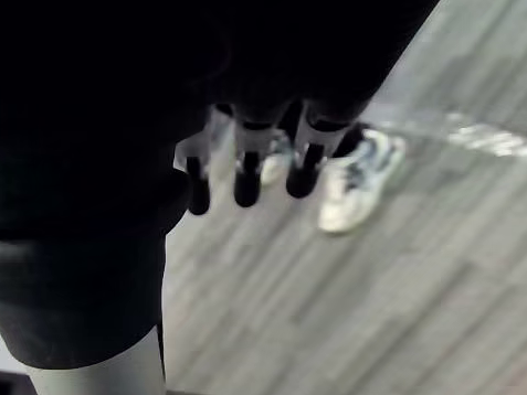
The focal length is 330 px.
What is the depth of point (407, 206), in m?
0.65
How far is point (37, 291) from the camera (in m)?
0.06
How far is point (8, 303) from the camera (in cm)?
6.4
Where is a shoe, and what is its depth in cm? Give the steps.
Pixel: (357, 178)
Edges: (327, 232), (380, 132)
Apparent span = √((380 − 327)² + (232 − 132)²) = 113 px
Physical span ≈ 22.6 cm
Depth = focal length × physical span ÷ apparent span = 330 × 22.6 ÷ 113 = 66.0 cm
